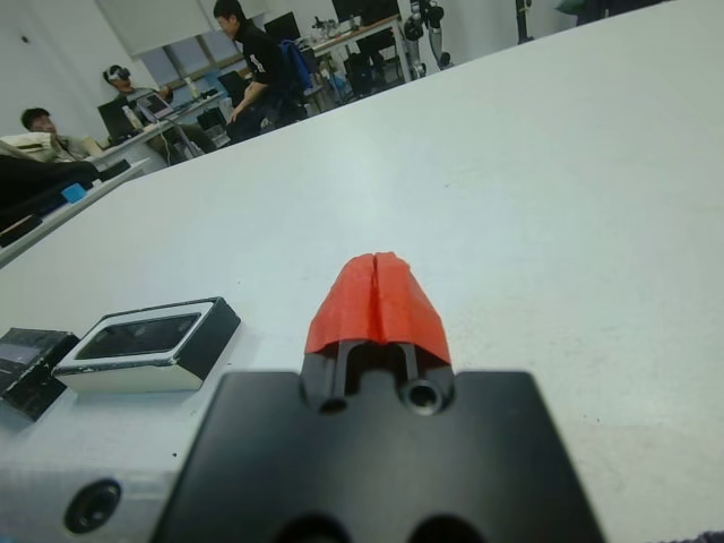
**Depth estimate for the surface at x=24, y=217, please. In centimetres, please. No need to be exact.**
87 cm

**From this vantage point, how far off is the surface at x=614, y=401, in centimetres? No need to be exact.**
10 cm

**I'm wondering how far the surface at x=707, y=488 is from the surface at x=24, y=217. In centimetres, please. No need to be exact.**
130 cm

